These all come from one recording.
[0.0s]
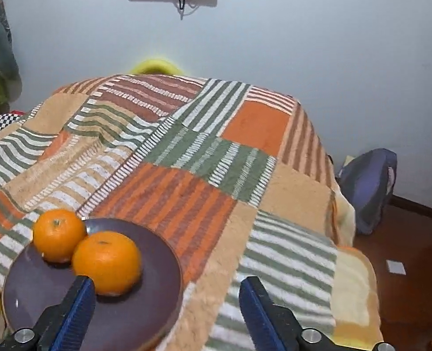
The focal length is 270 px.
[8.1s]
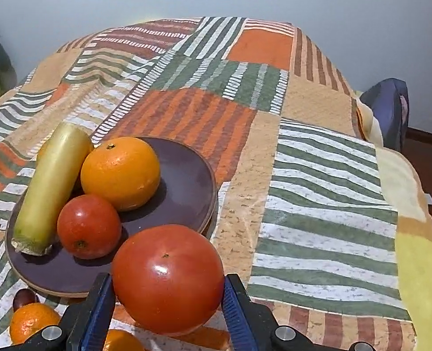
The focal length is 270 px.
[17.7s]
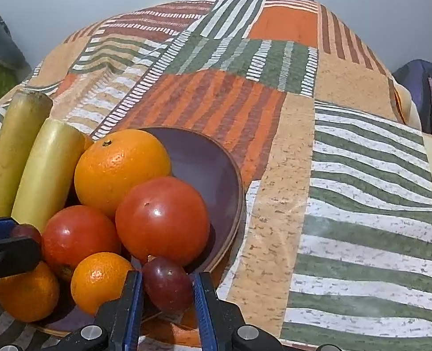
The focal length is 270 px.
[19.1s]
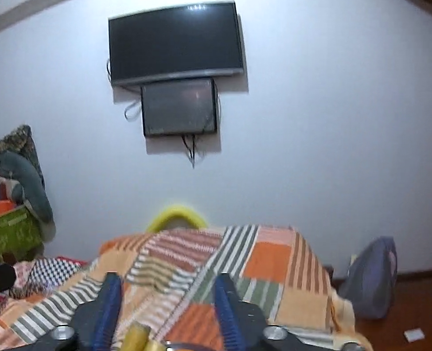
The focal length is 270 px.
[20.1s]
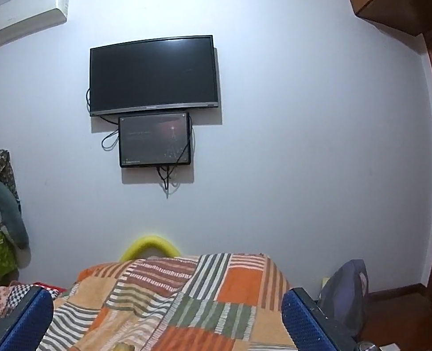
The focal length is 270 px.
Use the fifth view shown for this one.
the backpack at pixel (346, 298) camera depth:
131 cm
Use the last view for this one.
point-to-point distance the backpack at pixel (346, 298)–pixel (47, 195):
192 cm
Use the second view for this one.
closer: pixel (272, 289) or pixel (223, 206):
pixel (272, 289)
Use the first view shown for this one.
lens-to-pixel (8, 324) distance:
17 cm
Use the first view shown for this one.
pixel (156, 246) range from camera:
29 cm
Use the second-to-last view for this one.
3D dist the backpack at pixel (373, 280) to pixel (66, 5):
250 cm
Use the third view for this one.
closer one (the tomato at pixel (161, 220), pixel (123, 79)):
the tomato at pixel (161, 220)
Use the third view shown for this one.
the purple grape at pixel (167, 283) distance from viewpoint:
10 cm
